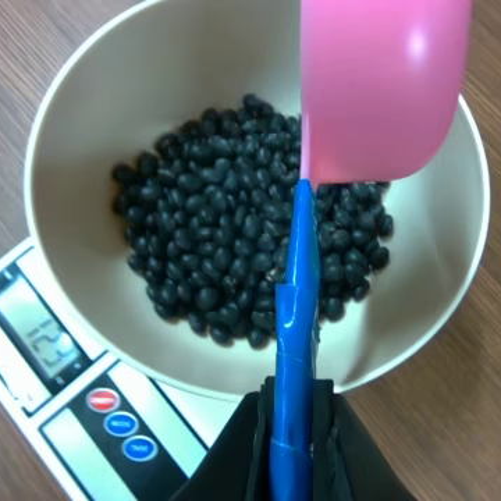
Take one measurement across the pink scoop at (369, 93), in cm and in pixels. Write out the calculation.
True size ≈ 3.7 cm
Opposite edges: (302, 93), (459, 93)
Size in pixels = 459 − 302 = 157 px
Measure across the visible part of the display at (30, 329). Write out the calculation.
True size ≈ 1.9 cm
Opposite edges: (18, 340), (50, 315)
Size in pixels = √((50 − 18)² + (340 − 315)²) = 41 px
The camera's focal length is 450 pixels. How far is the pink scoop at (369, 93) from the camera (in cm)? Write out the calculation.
Distance from the camera = focal length × true size / size in pixels = 450 × 3.7 / 157 = 10.6 cm
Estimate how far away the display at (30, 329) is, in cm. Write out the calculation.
Distance from the camera = focal length × true size / size in pixels = 450 × 1.9 / 41 = 20.9 cm
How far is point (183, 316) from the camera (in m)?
0.203
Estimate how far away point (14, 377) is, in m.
0.215
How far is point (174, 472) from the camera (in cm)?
20.7
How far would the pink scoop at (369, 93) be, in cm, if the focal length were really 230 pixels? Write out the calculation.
Distance from the camera = focal length × true size / size in pixels = 230 × 3.7 / 157 = 5.4 cm
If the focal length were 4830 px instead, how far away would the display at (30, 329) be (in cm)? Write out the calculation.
Distance from the camera = focal length × true size / size in pixels = 4830 × 1.9 / 41 = 223.8 cm
